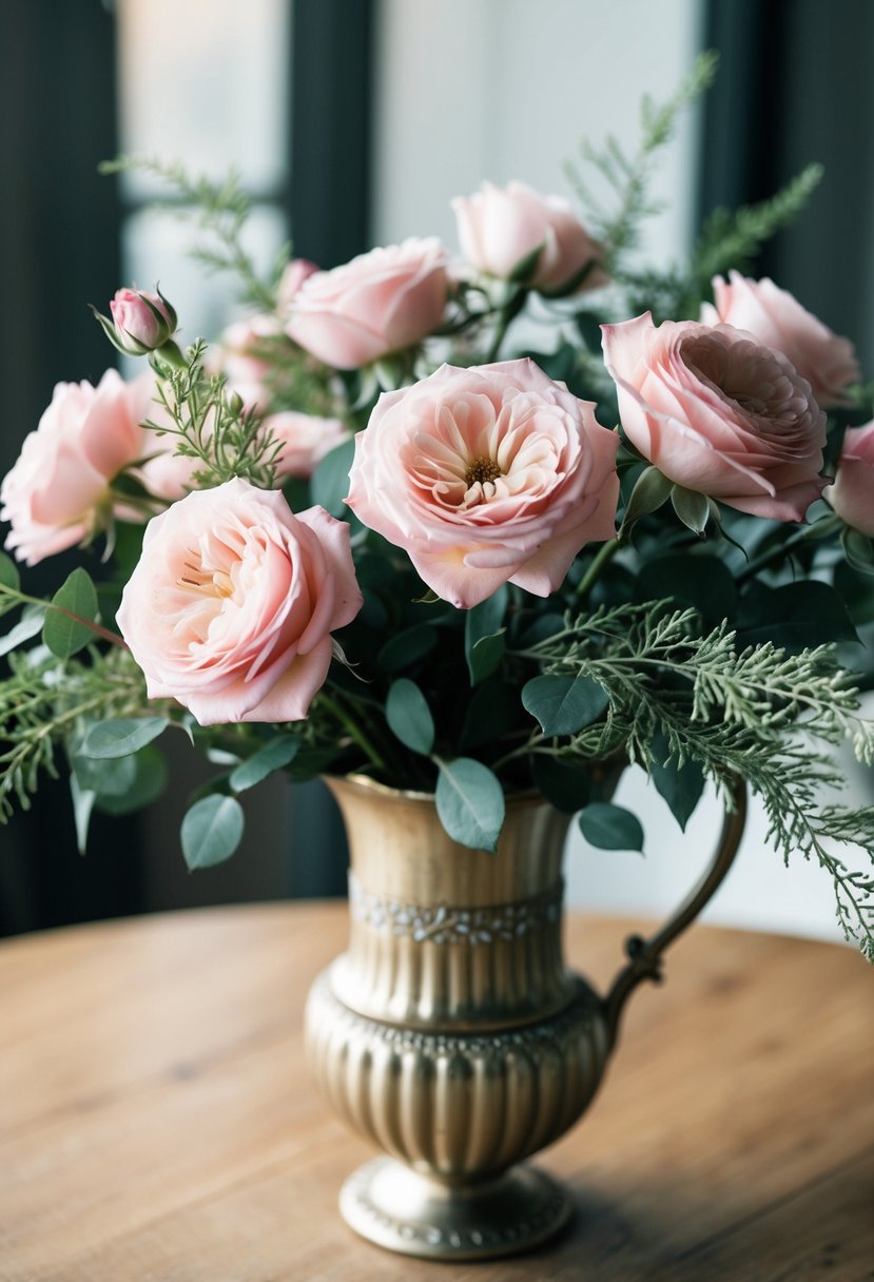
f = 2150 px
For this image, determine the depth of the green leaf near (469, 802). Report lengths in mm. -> 722 millimetres.
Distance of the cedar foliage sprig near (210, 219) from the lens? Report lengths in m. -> 0.883 metres.
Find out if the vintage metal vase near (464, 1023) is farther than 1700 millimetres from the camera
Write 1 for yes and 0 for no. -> 0
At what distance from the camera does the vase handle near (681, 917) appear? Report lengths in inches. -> 32.1 inches.
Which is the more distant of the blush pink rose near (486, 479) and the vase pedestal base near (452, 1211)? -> The vase pedestal base.
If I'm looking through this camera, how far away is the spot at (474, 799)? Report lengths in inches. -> 28.4 inches.
